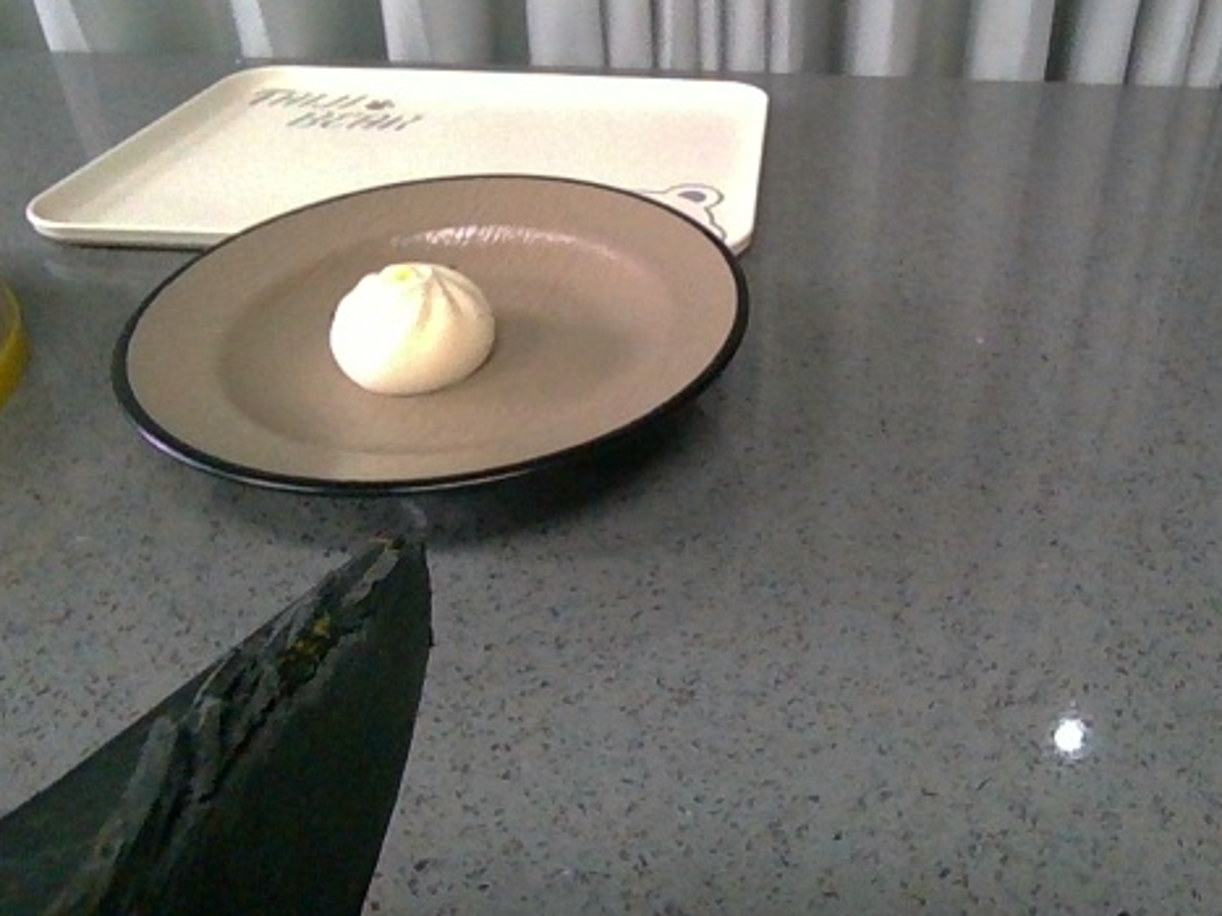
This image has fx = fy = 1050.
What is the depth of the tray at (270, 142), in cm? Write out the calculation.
Actual size ≈ 38.4 cm
Edge pixels: (100, 156), (760, 159)
Size in the image = √((760 − 100)² + (159 − 156)²) = 660 px
Distance = focal length × actual size / size in the image = 1050 × 38.4 / 660 = 61.1 cm
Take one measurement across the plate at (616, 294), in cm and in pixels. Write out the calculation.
Actual size ≈ 21.9 cm
Edge pixels: (114, 366), (747, 303)
Size in the image = √((747 − 114)² + (366 − 303)²) = 636 px
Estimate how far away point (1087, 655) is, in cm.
30.8
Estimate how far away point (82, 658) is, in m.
0.301
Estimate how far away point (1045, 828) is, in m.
0.259
